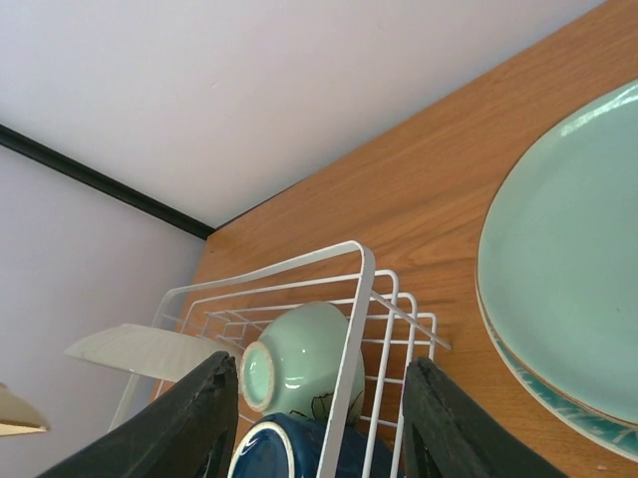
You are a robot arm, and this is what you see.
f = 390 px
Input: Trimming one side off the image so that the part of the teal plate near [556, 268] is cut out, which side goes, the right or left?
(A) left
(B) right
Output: B
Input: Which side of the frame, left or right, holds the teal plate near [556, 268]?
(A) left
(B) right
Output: B
